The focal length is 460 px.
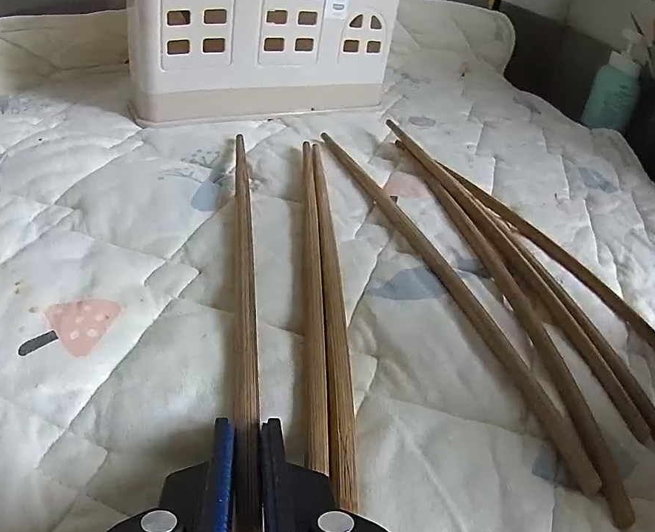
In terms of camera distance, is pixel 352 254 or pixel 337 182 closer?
pixel 352 254

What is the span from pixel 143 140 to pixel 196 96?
4.7cm

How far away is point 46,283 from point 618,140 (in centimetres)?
54.7

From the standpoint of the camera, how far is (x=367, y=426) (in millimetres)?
134

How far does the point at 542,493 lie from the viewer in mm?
124

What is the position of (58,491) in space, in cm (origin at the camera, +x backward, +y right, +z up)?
(-9.5, -7.1, -6.0)

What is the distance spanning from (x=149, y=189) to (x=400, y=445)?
0.537ft

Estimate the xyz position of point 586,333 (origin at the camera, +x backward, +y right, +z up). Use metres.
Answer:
(-0.184, 0.120, -0.027)

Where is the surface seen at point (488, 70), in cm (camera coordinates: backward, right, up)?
(-55.3, 22.4, 26.5)

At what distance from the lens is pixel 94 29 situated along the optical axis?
0.318 metres

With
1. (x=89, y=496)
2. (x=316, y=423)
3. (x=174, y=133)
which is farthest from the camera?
(x=174, y=133)

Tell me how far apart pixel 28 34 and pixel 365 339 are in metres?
0.376

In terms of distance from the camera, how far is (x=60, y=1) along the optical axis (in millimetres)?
304

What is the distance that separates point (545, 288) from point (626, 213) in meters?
0.190

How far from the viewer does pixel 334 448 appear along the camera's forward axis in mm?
121

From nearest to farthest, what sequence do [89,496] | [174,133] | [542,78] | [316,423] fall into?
[89,496] < [316,423] < [174,133] < [542,78]

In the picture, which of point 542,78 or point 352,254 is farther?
point 542,78

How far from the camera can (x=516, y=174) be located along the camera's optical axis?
0.306m

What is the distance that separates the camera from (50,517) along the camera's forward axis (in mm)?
89

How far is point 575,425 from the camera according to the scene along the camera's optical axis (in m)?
0.146

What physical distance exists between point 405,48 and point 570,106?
31.3 centimetres

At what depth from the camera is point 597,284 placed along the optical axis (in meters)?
0.214

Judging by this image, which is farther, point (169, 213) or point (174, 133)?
point (174, 133)
